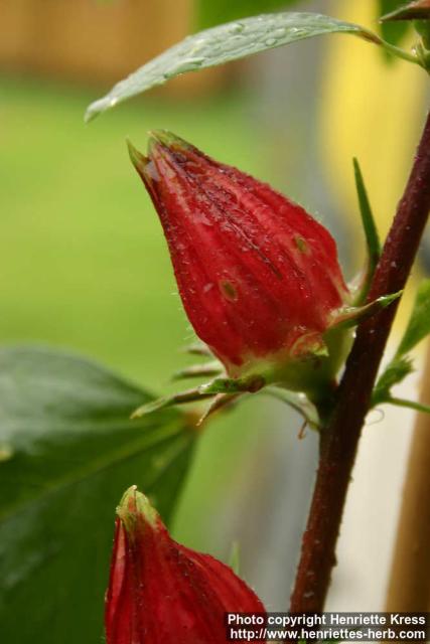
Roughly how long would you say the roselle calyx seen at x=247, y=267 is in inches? 1.7 in
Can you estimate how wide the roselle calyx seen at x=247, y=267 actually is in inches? 0.9 in
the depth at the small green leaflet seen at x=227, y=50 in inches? 8.6 in
